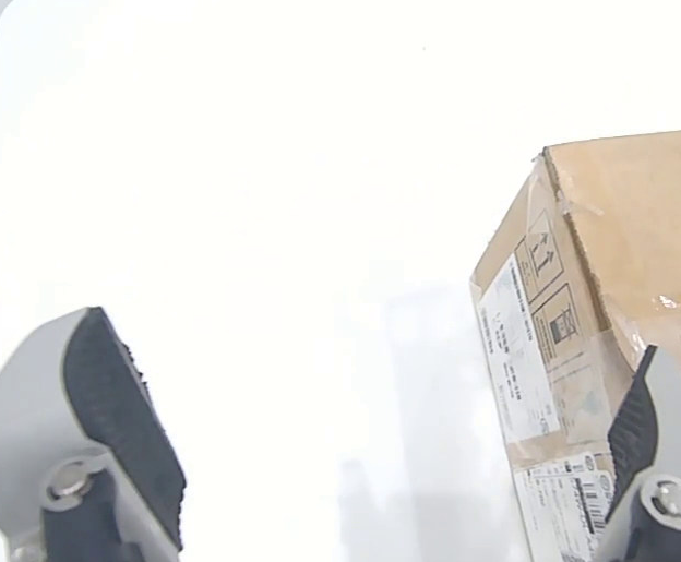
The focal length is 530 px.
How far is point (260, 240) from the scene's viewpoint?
408 mm

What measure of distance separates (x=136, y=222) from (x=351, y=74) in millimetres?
217

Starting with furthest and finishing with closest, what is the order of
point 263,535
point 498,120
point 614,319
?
point 498,120, point 263,535, point 614,319

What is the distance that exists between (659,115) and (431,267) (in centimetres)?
26.0

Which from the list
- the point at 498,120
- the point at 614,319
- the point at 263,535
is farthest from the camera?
the point at 498,120

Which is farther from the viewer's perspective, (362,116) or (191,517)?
(362,116)

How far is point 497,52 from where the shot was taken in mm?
472

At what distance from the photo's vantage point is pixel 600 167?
24.1 centimetres

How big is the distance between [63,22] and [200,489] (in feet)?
1.361

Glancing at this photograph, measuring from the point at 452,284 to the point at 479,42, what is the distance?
0.775ft

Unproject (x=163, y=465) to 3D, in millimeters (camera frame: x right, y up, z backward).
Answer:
(-37, -38, -108)

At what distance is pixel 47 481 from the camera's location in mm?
80

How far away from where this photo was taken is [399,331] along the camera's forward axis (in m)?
0.381

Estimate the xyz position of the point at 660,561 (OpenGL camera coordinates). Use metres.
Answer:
(0.047, -0.041, -0.069)

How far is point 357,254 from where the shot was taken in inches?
15.88

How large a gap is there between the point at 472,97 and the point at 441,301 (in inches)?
7.47

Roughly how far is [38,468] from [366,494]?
28.9 centimetres

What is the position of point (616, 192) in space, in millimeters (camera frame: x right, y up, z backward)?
(129, 42, -237)

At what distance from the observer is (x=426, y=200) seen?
42.0cm

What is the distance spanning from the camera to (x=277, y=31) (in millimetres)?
478

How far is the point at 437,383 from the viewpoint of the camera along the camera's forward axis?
1.205ft

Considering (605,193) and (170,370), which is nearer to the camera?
(605,193)

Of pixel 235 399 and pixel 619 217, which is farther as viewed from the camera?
pixel 235 399
